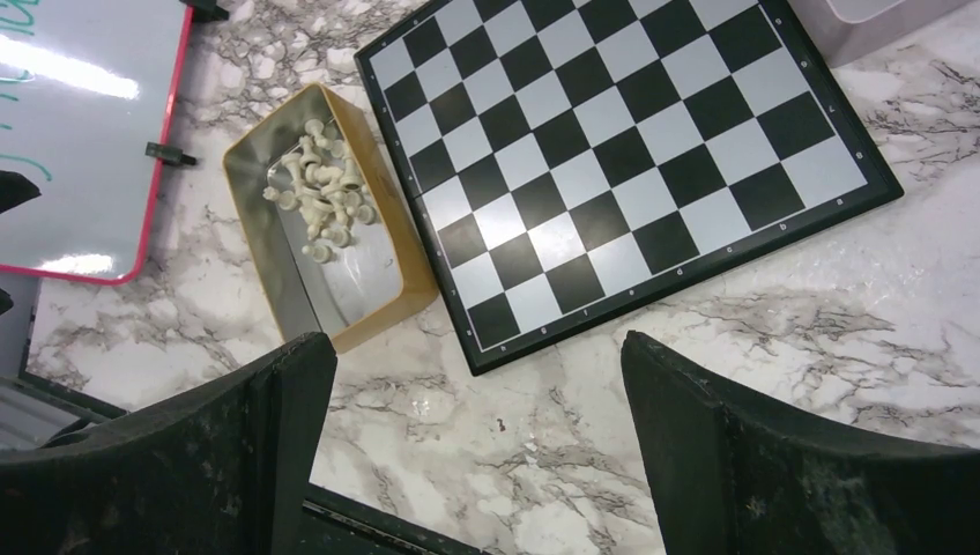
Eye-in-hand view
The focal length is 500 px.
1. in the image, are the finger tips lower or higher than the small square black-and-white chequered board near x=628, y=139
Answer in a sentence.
In the image, the finger tips appear lower than the small square black-and-white chequered board near x=628, y=139.
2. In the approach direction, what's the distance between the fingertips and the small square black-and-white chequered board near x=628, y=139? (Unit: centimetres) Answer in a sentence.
The small square black-and-white chequered board is 20.0 centimeters ahead.
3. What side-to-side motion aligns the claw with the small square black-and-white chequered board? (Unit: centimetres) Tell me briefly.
About 9.4 centimeters right, I think.
